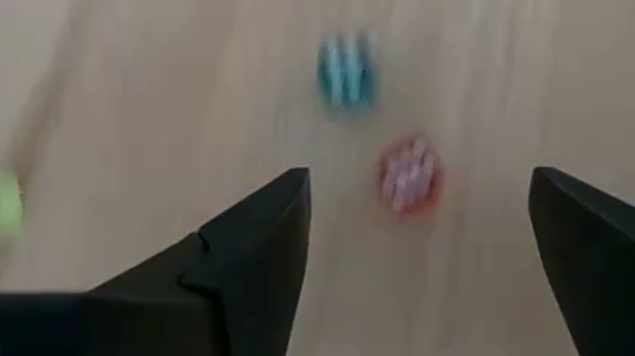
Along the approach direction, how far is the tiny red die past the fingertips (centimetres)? 2.8 cm
